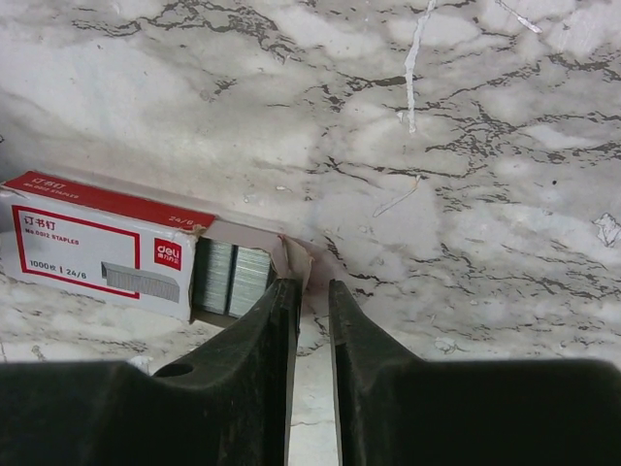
What's the front-to-back distance from the surface at (412,51) to the surface at (58,141), relative to the camera?
approximately 28 mm
